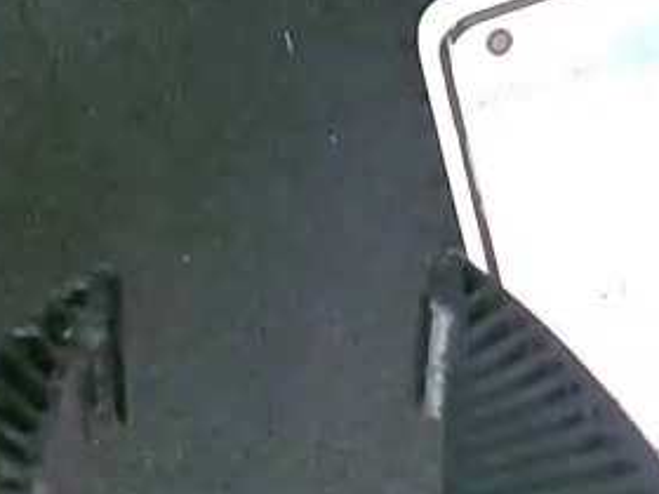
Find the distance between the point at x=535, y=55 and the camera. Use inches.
8

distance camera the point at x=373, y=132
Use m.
0.20

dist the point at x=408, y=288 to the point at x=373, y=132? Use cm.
3

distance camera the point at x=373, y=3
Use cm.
19

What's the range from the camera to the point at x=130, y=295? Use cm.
20

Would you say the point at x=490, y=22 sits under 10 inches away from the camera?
Yes

